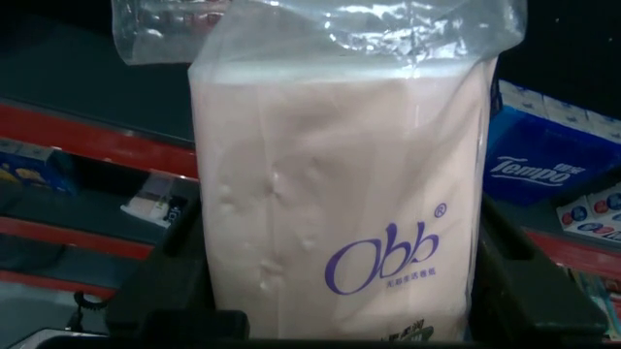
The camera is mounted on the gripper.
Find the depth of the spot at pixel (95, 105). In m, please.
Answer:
0.352 meters
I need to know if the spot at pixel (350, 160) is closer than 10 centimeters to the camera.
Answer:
yep
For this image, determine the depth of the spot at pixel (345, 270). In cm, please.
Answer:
7.4 centimeters
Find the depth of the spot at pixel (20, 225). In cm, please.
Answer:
65.5 centimeters
